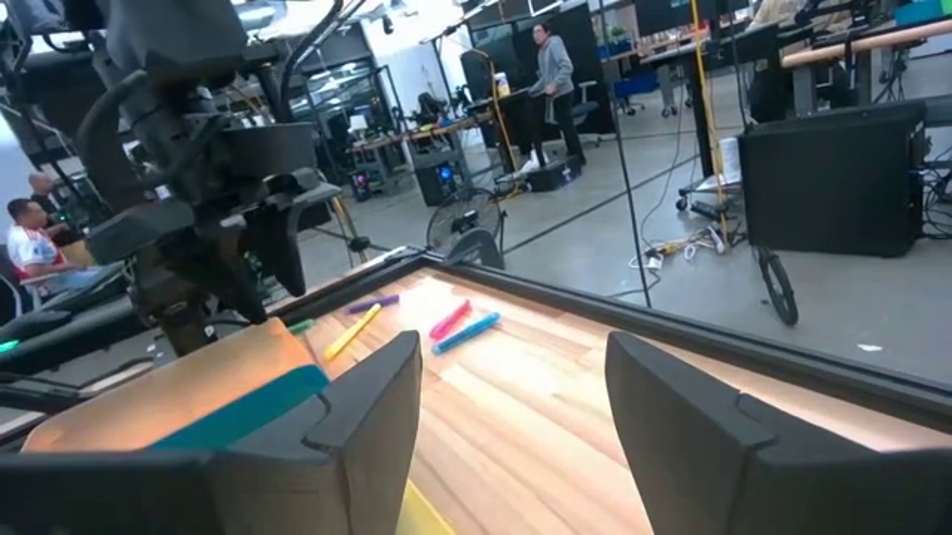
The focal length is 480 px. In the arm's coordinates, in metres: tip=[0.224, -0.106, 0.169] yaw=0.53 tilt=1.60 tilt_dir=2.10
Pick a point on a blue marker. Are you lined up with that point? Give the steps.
Blue marker: at (491, 320)
Where the gripper would land if lowered vertically: below the image
Gap right in the image ~ -0.039 m
Gap up in the image ~ 0.405 m
Image right, in the arm's axes = (cos(yaw), sin(yaw)) = (cos(0.53), sin(0.53)) = (0.863, 0.506)
Image up, in the arm's axes = (-sin(yaw), cos(yaw)) = (-0.506, 0.863)
Move = gap right * image right + gap up * image up = -0.039 * (0.863, 0.506) + 0.405 * (-0.506, 0.863) = (-0.239, 0.330) m
Goal = tip + move = (0.224, -0.106) + (-0.239, 0.330) = (-0.015, 0.224) m
Length of the move = sqrt((-0.239)**2 + 0.330**2) = 0.407 m
Lined up (within 0.02 m)? 0.407 >= 0.02, so no
